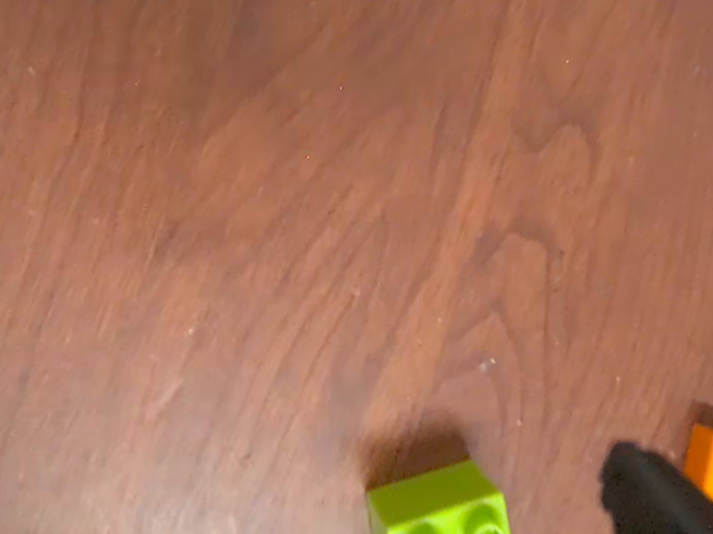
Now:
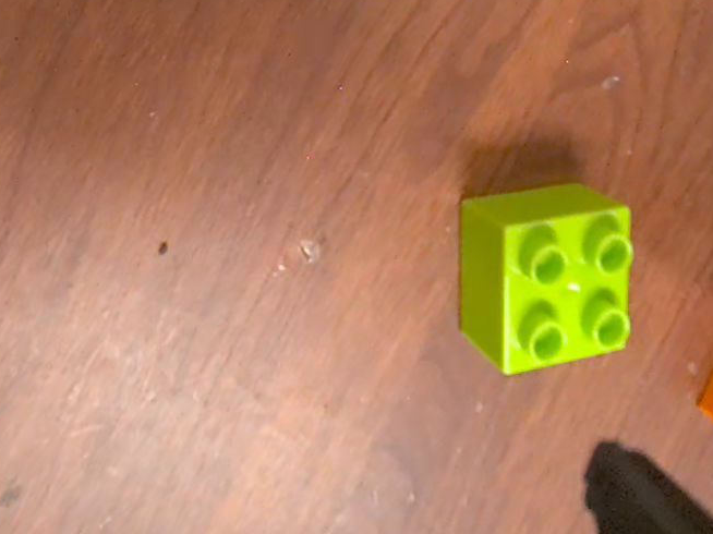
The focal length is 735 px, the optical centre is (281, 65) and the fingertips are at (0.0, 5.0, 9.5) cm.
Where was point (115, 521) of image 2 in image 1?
out of view
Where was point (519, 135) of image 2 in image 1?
[410, 425]
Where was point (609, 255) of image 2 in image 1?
out of view
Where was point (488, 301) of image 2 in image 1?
out of view
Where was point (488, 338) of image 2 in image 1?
out of view
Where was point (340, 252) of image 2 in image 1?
out of view
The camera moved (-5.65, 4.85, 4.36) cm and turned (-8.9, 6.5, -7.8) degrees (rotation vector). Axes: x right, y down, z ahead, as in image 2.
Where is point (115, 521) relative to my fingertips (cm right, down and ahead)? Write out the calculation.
In image 1: out of view, so can't triangulate
Estimated depth ≈ 16.2 cm
Right of the camera ≈ -3.7 cm
Down from the camera ≈ 9.4 cm
From the fingertips = (right, down, depth) - fingertips = (-3.7, 9.4, 16.2) - (0.0, 5.0, 9.5) = (-3.7, 4.4, 6.7) cm
Between the fingers? no
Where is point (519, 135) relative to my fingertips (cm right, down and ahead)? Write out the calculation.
In image 1: (410, 425)
Lens distortion: small
With the camera's turn undone = (410, 425) rotated by (8.9, -6.5, 7.8) degrees = (281, 297)
Parallax in x = 281 - 519 = -238 px
Pixels from centre = 281 - 281 = 0 px
Depth = (focal length * move right - pixels from centre * move ahead) / parallax = (735 * (-5.65) - 0 * 4.36) / (-238) = (-4152.75 - 0) / (-238) = -4152.75 / (-238) = 17.4 cm
Right of the camera ≈ 5.6 cm
Down from the camera ≈ 1.5 cm
From the fingertips = (right, down, depth) - fingertips = (5.6, 1.5, 17.4) - (0.0, 5.0, 9.5) = (5.6, -3.5, 7.9) cm
Between the fingers? no
